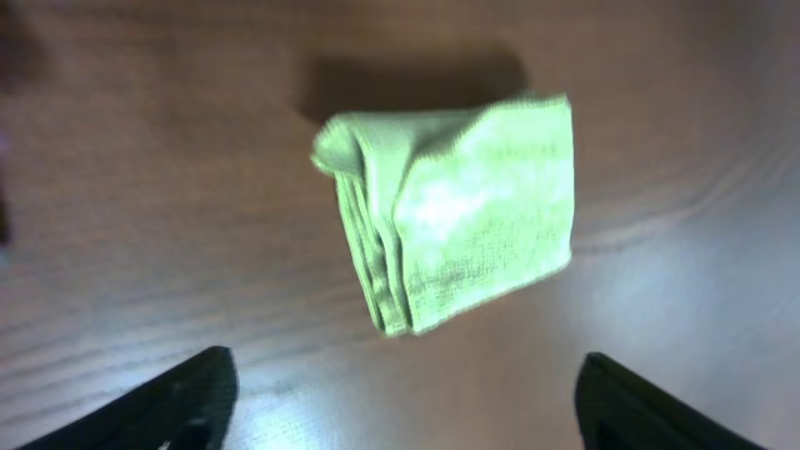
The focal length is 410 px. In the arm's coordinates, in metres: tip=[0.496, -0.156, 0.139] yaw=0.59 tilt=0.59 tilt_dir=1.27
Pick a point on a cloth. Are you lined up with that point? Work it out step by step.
Cloth: at (454, 176)
Where the gripper would land: (280, 262)
Error right in the image ≈ 0.079 m
Error up in the image ≈ 0.047 m
Image right, in the arm's axes = (cos(yaw), sin(yaw)) = (cos(0.59), sin(0.59)) = (0.831, 0.556)
Image up, in the arm's axes = (-sin(yaw), cos(yaw)) = (-0.556, 0.831)
Move = error right × image right + error up × image up = 0.079 × (0.831, 0.556) + 0.047 × (-0.556, 0.831) = (0.040, 0.083) m
New position = tip + move = (0.496, -0.156) + (0.040, 0.083) = (0.536, -0.073) m
Distance to move = √(0.040² + 0.083²) = 0.092 m
Lined up (within 0.02 m)? 0.092 ≥ 0.02, so no
